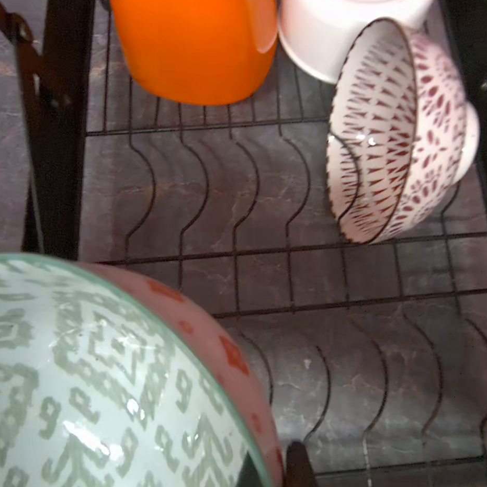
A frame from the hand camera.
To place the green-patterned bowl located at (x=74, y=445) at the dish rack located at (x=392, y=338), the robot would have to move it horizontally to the right in the image.
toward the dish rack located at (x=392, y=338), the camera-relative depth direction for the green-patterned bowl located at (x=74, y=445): farther
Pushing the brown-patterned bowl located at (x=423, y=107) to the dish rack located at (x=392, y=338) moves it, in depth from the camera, farther
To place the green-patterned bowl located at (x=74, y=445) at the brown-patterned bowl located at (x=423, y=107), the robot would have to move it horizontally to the right in the image.
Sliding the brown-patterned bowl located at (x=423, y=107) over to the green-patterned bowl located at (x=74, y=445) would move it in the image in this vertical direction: down.
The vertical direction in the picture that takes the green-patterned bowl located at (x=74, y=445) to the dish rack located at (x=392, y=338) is up.
